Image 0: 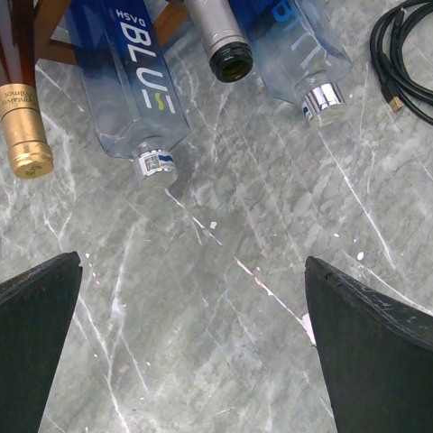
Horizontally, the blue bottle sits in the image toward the right.
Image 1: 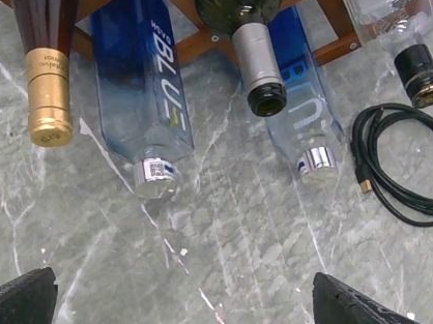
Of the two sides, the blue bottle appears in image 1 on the right.
